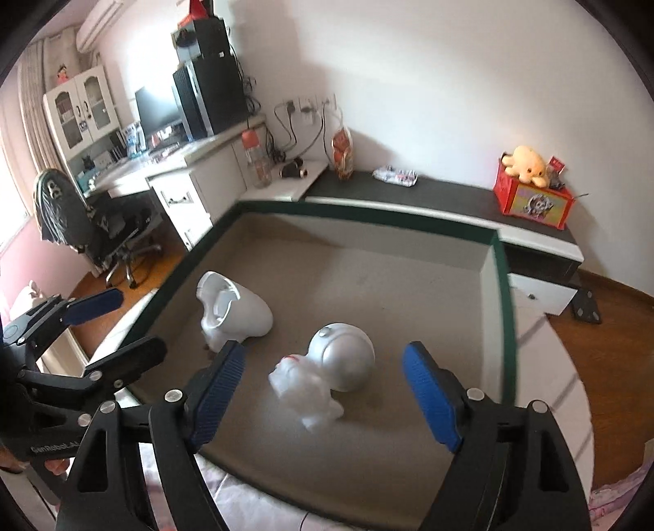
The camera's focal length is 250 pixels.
The depth at the point at column 114, row 274 is 157.2 centimetres.
The point at column 149, row 331 lies at roughly 18.3 centimetres from the camera.
The additional distance from the camera to the point at column 205, row 118, beyond the point at column 184, row 354, is 58.0 centimetres.
From the lens, the point at column 324, row 160 is about 111.7 centimetres away.
The z-distance from the camera to the point at column 343, row 115 is 93.0 centimetres.
As far as I can tell, the point at column 124, row 279 is 150.0 centimetres from the camera.
